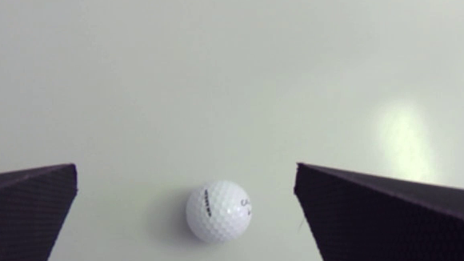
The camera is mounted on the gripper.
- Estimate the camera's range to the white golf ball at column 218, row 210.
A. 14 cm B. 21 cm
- B. 21 cm
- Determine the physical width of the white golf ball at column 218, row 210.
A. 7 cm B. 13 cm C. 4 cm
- C. 4 cm
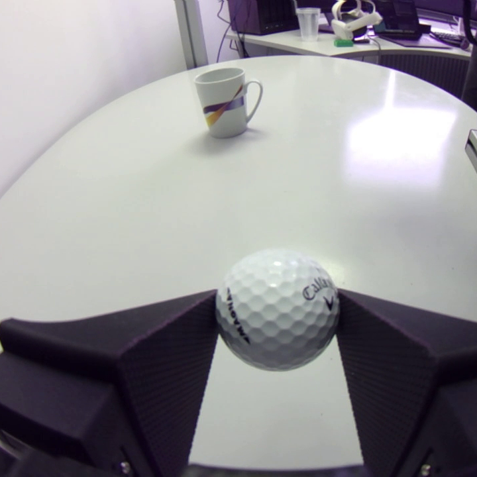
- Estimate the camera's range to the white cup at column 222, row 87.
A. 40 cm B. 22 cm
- A. 40 cm
